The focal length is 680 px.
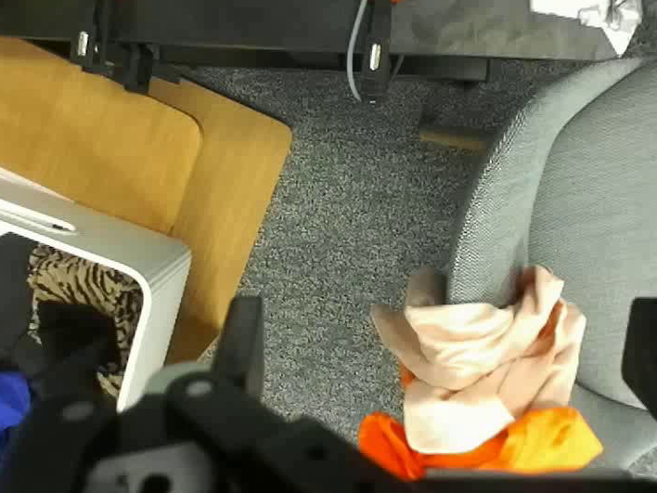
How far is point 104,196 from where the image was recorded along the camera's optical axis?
2.265 ft

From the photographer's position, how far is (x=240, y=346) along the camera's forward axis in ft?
0.432

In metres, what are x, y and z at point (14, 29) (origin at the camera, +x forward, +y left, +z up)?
(0.576, 0.270, 0.187)

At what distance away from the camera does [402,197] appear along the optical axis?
52.40 inches

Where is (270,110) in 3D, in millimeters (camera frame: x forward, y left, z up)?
(1330, 115, 269)

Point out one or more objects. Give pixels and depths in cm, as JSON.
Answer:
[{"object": "peach cloth", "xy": [483, 353], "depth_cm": 52.8}, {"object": "black table", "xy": [510, 19], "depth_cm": 53.6}]

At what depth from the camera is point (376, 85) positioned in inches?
20.97

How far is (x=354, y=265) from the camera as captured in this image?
136.0cm

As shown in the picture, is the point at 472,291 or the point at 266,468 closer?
the point at 266,468

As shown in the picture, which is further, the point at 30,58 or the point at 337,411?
the point at 337,411

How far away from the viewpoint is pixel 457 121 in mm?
1301

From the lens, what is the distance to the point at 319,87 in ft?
4.315

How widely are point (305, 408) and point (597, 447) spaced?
936mm

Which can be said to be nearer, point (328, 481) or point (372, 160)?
point (328, 481)

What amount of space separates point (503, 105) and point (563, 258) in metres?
0.526

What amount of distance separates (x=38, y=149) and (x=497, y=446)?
52.2cm

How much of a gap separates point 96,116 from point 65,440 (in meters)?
0.630

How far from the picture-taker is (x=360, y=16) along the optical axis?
52.6 cm
